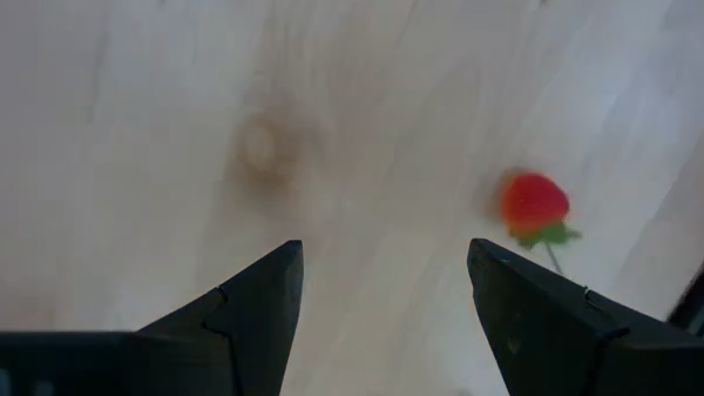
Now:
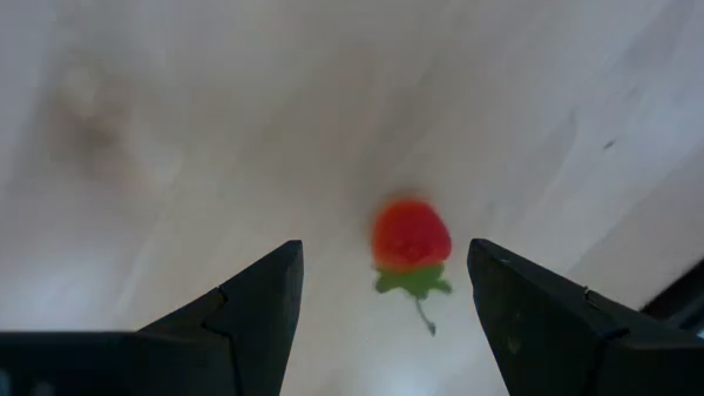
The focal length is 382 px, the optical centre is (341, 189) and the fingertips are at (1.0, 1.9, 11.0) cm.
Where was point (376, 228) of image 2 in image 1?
[504, 202]
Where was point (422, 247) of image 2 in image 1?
[545, 208]
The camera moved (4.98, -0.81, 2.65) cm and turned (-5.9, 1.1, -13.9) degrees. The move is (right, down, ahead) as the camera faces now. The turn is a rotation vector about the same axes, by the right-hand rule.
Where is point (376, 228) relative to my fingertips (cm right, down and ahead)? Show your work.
In image 1: (504, 202)
Lens distortion: small
Corrected for the turn = (504, 202) rotated by (5.9, -1.1, 13.9) degrees = (492, 201)
Disparity in x = 492 - 376 = 116 px
Pixels from centre = 492 - 341 = 151 px
Depth = (focal length × move right - pixels from centre × move ahead) / disparity = (382 × 4.98 - 151 × 2.65) / 116 = (1902.36 - 400.15) / 116 = 1502.21 / 116 = 13.0 cm
Right of the camera = (x - centre x) × depth / focal length = (376 - 341) × 13.0 / 382 = 1.2 cm
Down from the camera = (y - centre y) × depth / focal length = (228 - 189) × 13.0 / 382 = 1.3 cm
Offset = (right, down, depth) - fingertips = (1.2, 1.3, 13.0) - (1.0, 1.9, 11.0) = (0.2, -0.6, 2.0) cm
Would the fingertips close on that exact spot? no
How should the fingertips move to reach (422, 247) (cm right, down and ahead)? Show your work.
In image 1: (545, 208)
Lens distortion: small
Corrected for the turn = (545, 208) rotated by (5.9, -1.1, 13.9) degrees = (529, 216)
Disparity in x = 529 - 422 = 107 px
Pixels from centre = 529 - 341 = 188 px
Depth = (focal length × move right - pixels from centre × move ahead) / disparity = (382 × 4.98 - 188 × 2.65) / 107 = (1902.36 - 498.2) / 107 = 1404.16 / 107 = 13.1 cm
Right of the camera = (x - centre x) × depth / focal length = (422 - 341) × 13.1 / 382 = 2.8 cm
Down from the camera = (y - centre y) × depth / focal length = (247 - 189) × 13.1 / 382 = 2.0 cm
Offset = (right, down, depth) - fingertips = (2.8, 2.0, 13.1) - (1.0, 1.9, 11.0) = (1.8, 0.1, 2.1) cm
Would the fingertips close on that exact spot? no
